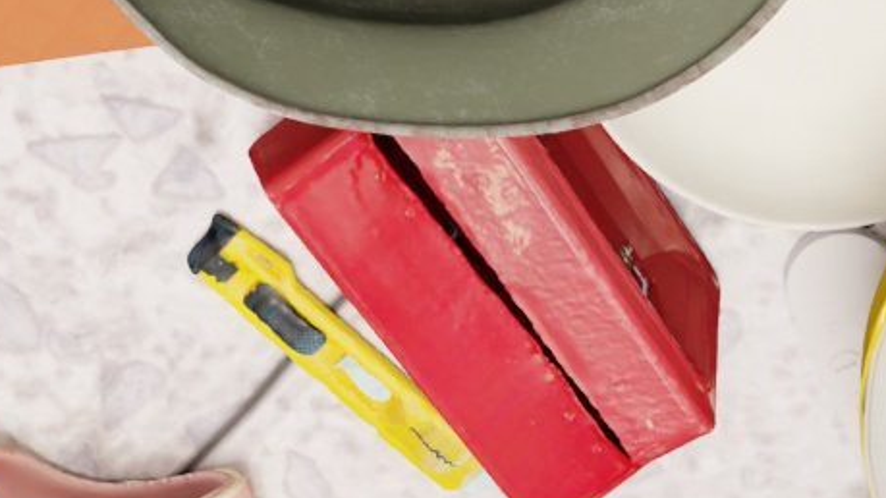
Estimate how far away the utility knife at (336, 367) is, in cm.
68.8
